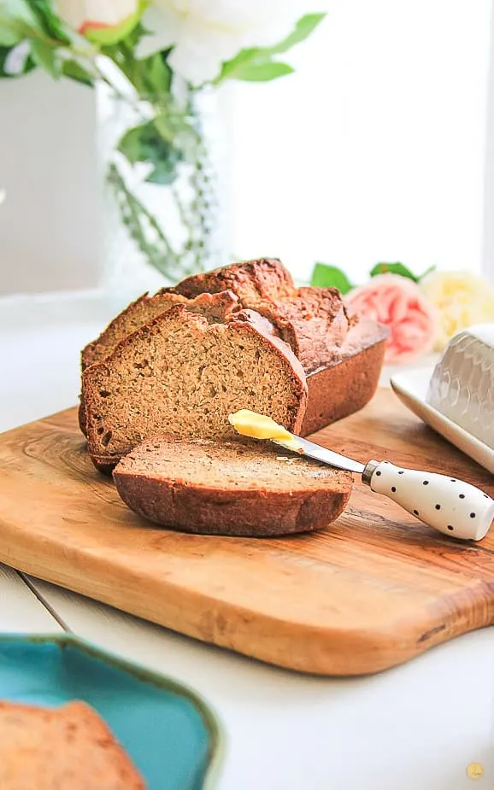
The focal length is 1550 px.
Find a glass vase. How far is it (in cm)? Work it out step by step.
Location: (159, 190)
Opposite edges: (154, 291), (162, 100)
Size in the image = √((162 − 154)² + (291 − 100)²) = 191 px
Actual size ≈ 14.4 cm
Distance = focal length × actual size ÷ size in the image = 1550 × 14.4 ÷ 191 = 116.9 cm
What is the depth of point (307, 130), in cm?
131.3
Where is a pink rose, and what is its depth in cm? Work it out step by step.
Location: (396, 314)
Opposite edges: (369, 282), (427, 350)
Size in the image = √((427 − 369)² + (350 − 282)²) = 89 px
Actual size ≈ 6.0 cm
Distance = focal length × actual size ÷ size in the image = 1550 × 6.0 ÷ 89 = 104.5 cm
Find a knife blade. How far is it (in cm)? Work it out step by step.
Location: (320, 453)
Opposite edges: (271, 439), (363, 470)
Size in the image = √((363 − 271)² + (470 − 439)²) = 97 px
Actual size ≈ 4.7 cm
Distance = focal length × actual size ÷ size in the image = 1550 × 4.7 ÷ 97 = 75.1 cm
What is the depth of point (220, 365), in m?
0.78
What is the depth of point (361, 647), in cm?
63.9
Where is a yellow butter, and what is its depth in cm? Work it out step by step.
Location: (261, 428)
Opposite edges: (228, 415), (299, 445)
Size in the image = √((299 − 228)² + (445 − 415)²) = 77 px
Actual size ≈ 3.8 cm
Distance = focal length × actual size ÷ size in the image = 1550 × 3.8 ÷ 77 = 76.5 cm
